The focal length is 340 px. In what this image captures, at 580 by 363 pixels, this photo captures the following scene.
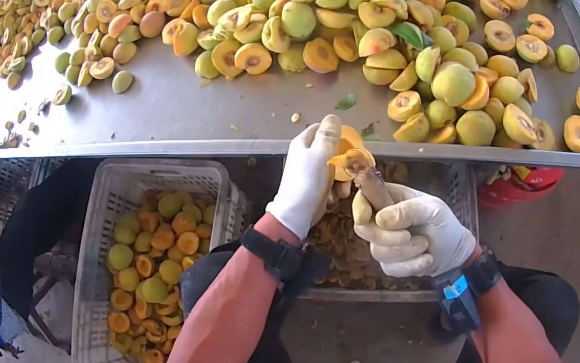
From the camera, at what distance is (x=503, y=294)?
296 millimetres

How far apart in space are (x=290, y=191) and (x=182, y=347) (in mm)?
202

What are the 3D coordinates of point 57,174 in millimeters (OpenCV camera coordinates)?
(-713, -24, 876)

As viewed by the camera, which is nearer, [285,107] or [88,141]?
[285,107]

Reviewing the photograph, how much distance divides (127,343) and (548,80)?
1.09 metres

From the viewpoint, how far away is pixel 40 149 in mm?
641

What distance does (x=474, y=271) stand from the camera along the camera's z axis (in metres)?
0.31

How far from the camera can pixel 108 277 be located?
749mm

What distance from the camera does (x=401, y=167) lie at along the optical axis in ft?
2.50

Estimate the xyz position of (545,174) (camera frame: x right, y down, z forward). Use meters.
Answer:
(0.510, -0.015, 0.547)

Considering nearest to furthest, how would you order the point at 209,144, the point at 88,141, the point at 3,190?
the point at 209,144, the point at 88,141, the point at 3,190

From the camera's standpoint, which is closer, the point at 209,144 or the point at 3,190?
the point at 209,144

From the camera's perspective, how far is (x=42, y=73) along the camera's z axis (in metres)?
0.74

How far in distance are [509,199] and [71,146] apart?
0.97 m

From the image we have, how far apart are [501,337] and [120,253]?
0.75m

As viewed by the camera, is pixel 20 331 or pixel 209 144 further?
pixel 20 331

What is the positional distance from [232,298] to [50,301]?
1025 mm

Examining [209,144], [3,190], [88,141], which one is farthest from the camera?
[3,190]

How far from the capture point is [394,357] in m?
0.73

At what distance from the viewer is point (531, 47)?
0.45 meters

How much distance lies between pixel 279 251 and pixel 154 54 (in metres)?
0.53

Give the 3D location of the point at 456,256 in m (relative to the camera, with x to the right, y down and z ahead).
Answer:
(0.174, 0.079, 0.325)

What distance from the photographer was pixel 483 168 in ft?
1.87
